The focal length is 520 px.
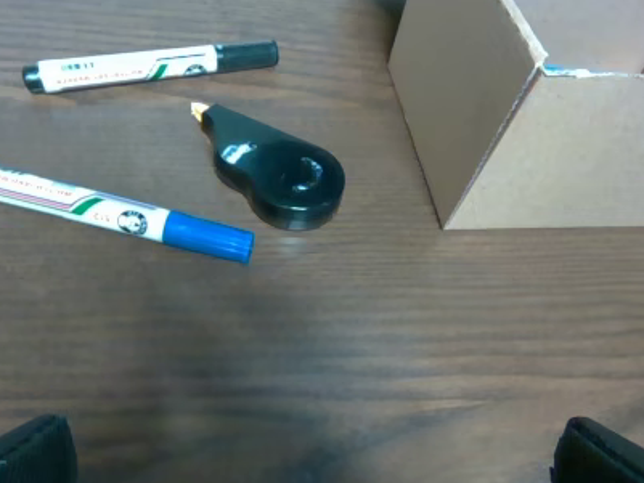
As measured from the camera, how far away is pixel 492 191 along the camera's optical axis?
24.5cm

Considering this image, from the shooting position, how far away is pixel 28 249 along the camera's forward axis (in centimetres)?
22.4

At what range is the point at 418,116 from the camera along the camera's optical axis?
28.9cm

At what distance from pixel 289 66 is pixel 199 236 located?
14.9 cm

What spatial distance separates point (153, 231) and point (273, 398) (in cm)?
8.9

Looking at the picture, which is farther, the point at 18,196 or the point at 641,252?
the point at 641,252

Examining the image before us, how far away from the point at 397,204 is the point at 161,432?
0.158 meters

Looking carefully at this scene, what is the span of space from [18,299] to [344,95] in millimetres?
209

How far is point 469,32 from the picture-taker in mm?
231

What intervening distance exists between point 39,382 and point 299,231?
0.128 metres

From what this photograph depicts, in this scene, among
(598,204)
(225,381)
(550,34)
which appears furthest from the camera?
(550,34)

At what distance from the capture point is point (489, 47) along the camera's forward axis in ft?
0.715

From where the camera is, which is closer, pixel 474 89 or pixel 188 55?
pixel 474 89

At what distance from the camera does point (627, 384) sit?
0.766 ft

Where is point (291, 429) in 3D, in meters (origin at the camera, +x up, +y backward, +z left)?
(-0.072, -0.198, 0.012)

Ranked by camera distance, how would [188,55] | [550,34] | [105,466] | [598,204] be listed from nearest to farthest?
[105,466]
[598,204]
[188,55]
[550,34]

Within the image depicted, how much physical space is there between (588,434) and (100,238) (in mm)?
209

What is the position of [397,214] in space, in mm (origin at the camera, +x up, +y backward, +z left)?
(14, -270, -38)

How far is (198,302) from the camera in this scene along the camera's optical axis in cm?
22.2

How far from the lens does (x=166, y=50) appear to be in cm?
29.1

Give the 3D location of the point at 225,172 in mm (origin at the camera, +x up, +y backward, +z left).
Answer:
(34, -256, 47)

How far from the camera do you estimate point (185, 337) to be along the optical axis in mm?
212
